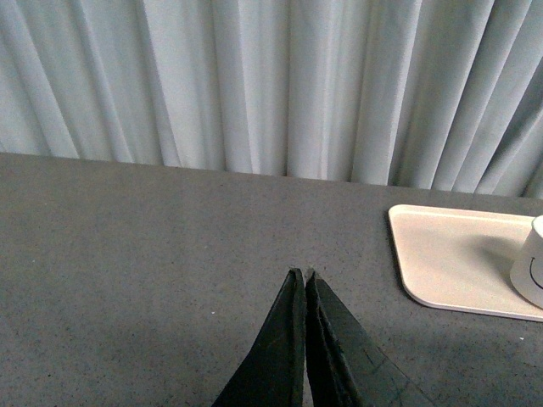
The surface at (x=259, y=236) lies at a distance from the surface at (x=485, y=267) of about 32.4 centimetres.
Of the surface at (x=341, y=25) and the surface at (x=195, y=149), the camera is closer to the surface at (x=341, y=25).
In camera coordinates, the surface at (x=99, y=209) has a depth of 59.3 centimetres.
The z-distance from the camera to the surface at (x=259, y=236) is 52.5 centimetres.
